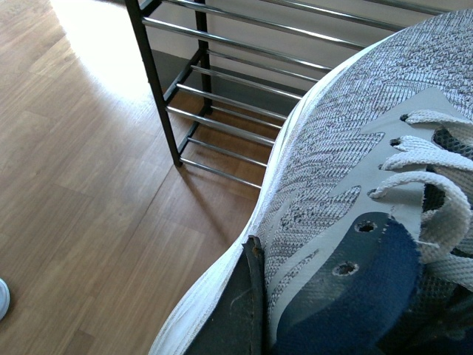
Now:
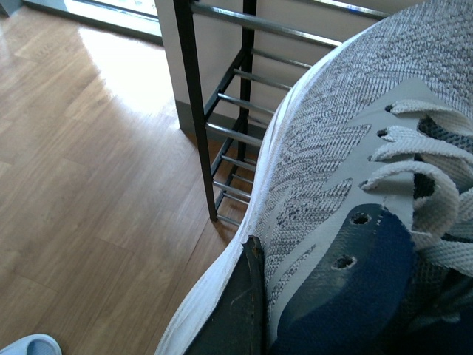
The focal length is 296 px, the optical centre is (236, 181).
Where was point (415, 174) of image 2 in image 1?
moved
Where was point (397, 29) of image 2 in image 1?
moved
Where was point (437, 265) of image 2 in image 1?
on the gripper
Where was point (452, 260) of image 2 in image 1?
on the gripper
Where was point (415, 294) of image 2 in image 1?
on the gripper
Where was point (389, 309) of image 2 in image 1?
on the gripper
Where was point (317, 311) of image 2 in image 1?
on the gripper
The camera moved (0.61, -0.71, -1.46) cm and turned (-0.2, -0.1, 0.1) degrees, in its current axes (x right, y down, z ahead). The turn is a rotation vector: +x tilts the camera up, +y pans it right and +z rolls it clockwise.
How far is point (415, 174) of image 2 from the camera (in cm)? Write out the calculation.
In image 1: it moved, so can't triangulate
Depth ≈ 7.5 cm
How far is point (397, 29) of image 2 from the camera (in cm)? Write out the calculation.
In image 1: it moved, so can't triangulate
Depth ≈ 12.5 cm
